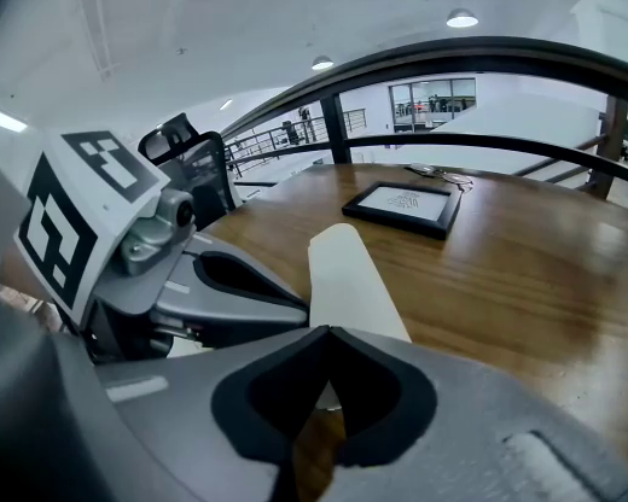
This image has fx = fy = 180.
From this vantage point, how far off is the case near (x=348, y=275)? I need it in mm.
155
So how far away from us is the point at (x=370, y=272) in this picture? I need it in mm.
151
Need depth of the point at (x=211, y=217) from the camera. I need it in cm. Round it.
86
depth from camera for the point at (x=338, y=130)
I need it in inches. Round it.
21
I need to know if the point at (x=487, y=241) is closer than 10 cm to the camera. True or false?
False.
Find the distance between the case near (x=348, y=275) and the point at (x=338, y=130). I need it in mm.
571
